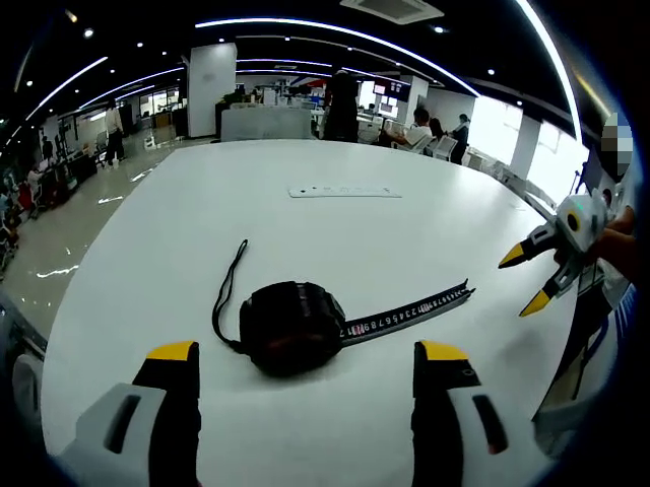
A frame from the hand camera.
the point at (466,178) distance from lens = 959 mm
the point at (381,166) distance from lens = 736 mm
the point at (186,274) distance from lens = 258 mm
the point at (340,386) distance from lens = 178 mm
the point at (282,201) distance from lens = 435 mm
